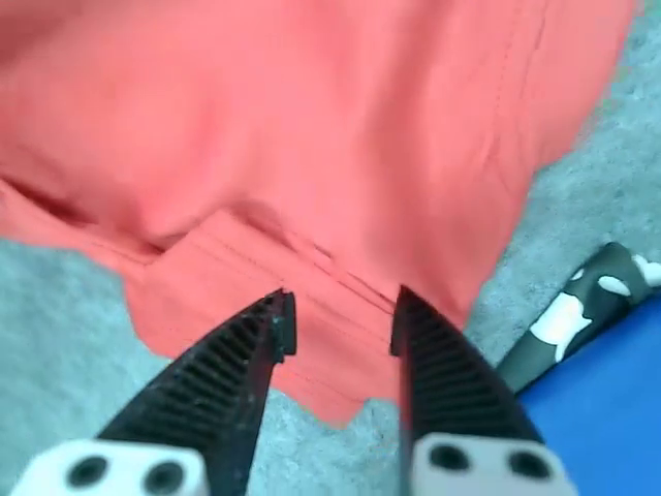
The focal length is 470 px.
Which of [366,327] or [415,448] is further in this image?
[366,327]

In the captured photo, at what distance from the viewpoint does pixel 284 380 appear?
0.201m

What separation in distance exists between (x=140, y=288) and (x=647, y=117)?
194mm

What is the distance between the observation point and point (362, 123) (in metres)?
0.159

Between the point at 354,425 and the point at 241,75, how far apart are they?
170 mm

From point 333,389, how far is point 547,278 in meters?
0.100

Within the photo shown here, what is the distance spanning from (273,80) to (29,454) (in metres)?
0.242

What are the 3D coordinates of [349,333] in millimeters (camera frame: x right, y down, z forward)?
(10, 37, 191)

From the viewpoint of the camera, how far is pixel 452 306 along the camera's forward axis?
0.609 feet

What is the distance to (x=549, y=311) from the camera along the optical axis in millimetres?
186

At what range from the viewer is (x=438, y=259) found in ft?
0.590

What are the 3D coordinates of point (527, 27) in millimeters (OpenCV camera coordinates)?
(63, -67, 146)

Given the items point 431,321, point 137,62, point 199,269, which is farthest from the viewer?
point 199,269

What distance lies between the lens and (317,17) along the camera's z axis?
14.8 cm

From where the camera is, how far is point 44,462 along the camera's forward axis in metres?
0.072

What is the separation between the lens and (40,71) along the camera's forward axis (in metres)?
0.160

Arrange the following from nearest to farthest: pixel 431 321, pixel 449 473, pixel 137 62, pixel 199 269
pixel 449 473
pixel 431 321
pixel 137 62
pixel 199 269

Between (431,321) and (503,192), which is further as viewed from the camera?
(503,192)

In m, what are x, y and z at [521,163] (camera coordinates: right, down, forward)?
(0.069, -0.027, 0.164)

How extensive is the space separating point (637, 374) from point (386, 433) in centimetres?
11.6

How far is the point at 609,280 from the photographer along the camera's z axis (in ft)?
0.565

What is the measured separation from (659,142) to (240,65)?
14.6cm

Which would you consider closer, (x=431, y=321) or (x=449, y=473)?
(x=449, y=473)
